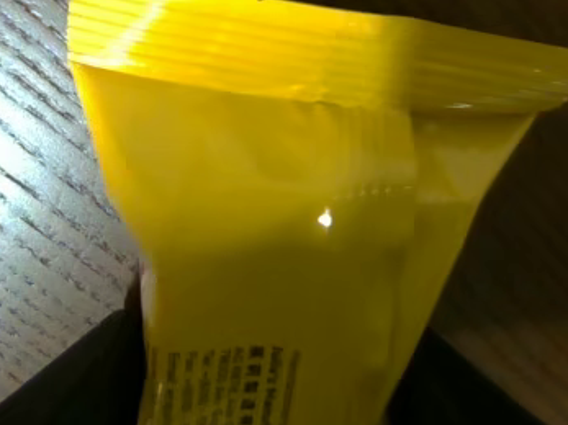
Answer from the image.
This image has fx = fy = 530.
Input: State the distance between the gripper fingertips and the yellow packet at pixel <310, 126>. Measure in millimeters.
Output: The fingertips are 41 millimeters from the yellow packet at pixel <310, 126>.
